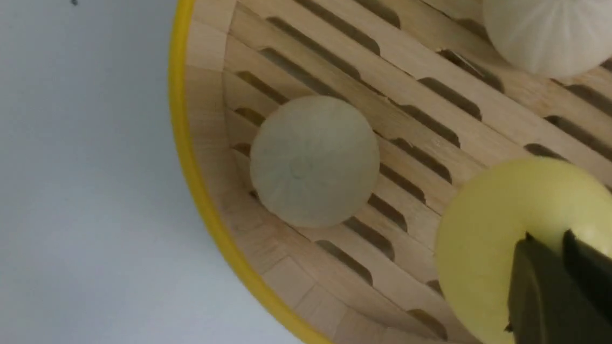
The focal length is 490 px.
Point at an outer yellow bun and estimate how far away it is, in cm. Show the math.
Pixel: (535, 196)
Opposite edges: (443, 292), (605, 188)
Apparent span = sqrt((605 - 443)**2 + (292 - 188)**2) = 193 px
Real span ~ 4.7 cm
Distance from the camera = focal length * real span / apparent span = 490 * 4.7 / 193 = 11.9 cm
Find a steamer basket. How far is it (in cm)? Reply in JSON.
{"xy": [300, 25], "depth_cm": 21.8}
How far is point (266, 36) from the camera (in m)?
0.219
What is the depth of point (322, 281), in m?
0.215
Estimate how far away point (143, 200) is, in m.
0.288
